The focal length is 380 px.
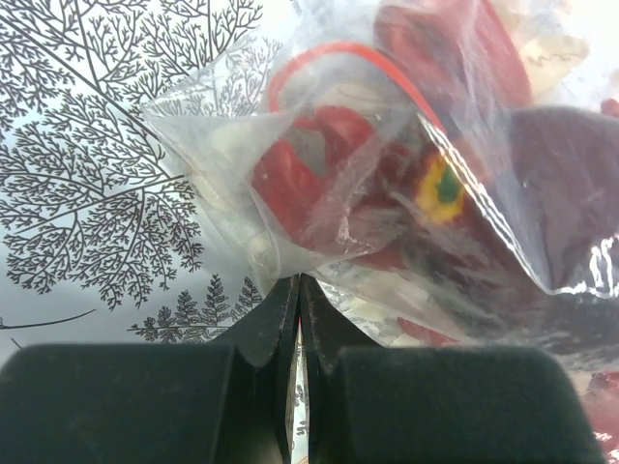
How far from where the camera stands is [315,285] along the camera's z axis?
12.6 centimetres

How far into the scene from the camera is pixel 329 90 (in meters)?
0.111

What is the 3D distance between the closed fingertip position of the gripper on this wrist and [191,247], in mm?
44

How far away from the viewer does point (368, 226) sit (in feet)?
0.362

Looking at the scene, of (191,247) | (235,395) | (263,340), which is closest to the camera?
(235,395)

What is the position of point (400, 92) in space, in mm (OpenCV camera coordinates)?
(26, -38, 101)

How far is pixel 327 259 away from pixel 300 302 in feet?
0.053

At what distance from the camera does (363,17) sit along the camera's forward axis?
0.117 metres

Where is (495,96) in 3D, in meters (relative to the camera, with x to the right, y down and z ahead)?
(0.053, -0.038, 0.103)

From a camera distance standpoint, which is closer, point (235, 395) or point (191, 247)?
point (235, 395)

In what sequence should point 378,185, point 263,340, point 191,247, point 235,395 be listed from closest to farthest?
point 235,395 → point 263,340 → point 378,185 → point 191,247

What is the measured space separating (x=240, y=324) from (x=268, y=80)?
0.256 ft

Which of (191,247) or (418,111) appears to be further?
(191,247)

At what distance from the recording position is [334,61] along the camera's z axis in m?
0.113

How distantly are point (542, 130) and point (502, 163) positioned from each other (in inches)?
0.67

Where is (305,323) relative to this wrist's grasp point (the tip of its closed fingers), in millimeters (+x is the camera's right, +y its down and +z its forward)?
(2, 3, -57)

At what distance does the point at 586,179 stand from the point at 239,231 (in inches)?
3.94

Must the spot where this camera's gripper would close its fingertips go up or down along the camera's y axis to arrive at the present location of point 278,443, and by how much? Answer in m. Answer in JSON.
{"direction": "down", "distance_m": 0.022}

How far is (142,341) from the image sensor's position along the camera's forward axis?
13.0 centimetres

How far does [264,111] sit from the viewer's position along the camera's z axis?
11.8 centimetres

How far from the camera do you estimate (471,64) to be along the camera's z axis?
105 millimetres

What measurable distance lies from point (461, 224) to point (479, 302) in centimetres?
2.4

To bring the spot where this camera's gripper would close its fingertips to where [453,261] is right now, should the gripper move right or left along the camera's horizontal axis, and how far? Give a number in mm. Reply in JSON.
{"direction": "right", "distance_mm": 42}

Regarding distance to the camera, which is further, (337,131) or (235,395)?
(337,131)

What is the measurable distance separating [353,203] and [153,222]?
0.063 metres

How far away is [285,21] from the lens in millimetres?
120

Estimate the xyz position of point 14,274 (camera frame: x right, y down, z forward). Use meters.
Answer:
(-0.081, 0.011, 0.105)
